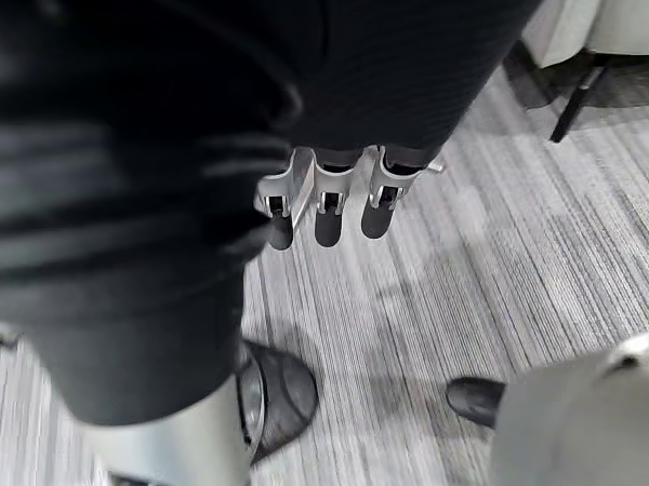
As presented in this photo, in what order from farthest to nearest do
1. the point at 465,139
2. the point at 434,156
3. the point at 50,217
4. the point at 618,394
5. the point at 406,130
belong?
1. the point at 465,139
2. the point at 618,394
3. the point at 434,156
4. the point at 406,130
5. the point at 50,217

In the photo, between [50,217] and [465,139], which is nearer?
[50,217]

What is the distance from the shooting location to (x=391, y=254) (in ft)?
2.114

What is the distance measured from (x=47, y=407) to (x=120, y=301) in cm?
109.7

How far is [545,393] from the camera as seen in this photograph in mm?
186

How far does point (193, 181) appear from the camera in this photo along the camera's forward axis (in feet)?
0.167

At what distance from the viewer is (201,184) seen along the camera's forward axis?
0.052 meters

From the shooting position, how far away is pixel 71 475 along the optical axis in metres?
0.691

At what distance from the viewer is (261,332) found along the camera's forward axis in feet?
2.203

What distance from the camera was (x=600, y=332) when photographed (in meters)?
0.508

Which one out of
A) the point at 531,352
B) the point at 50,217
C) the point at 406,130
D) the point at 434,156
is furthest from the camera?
the point at 531,352

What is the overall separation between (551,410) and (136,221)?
0.715 feet

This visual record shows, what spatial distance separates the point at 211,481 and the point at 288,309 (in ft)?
2.011

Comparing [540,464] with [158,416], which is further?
[540,464]

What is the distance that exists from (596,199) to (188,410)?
0.719 m

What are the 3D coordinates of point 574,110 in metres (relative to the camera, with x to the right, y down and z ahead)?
(0.425, -0.225, 0.582)

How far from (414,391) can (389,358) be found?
0.066 m

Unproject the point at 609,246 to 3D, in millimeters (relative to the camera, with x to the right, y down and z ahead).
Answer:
(462, 7, 547)

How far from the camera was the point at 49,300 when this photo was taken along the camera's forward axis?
1.79 inches

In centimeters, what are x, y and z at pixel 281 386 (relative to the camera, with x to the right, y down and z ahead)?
(-8.2, 27.3, 60.4)

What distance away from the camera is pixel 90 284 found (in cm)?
4.7

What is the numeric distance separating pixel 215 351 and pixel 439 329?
0.570 m

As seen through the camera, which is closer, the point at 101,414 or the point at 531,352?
the point at 101,414
